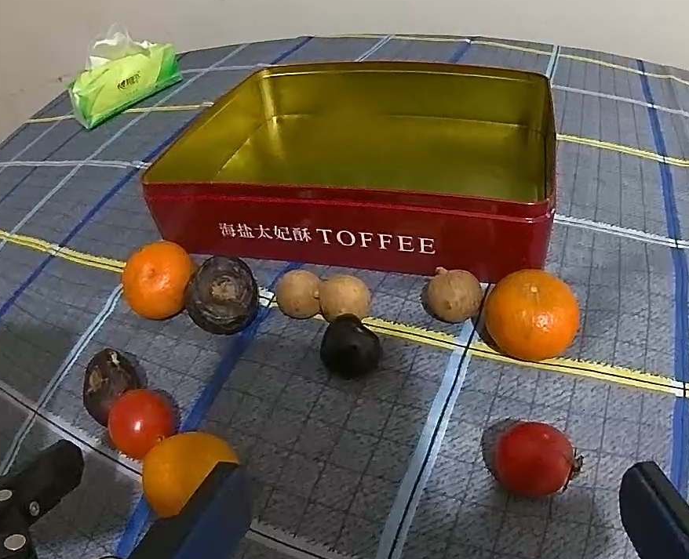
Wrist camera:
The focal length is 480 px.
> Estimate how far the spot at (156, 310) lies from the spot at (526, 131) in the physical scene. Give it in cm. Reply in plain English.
Measured in 3D, the distance from the spot at (526, 131) to the spot at (156, 310) is 28.3 centimeters.
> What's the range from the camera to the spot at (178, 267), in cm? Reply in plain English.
From the viewpoint of this photo, the spot at (178, 267) is 24.2 centimeters away.
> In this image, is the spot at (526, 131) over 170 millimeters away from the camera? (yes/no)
yes
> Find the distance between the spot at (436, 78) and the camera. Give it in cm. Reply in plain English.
In camera coordinates, the spot at (436, 78) has a depth of 33.9 centimeters.
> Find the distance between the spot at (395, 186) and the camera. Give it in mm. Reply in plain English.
The spot at (395, 186) sits 305 millimeters from the camera.
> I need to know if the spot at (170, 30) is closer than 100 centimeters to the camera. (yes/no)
yes
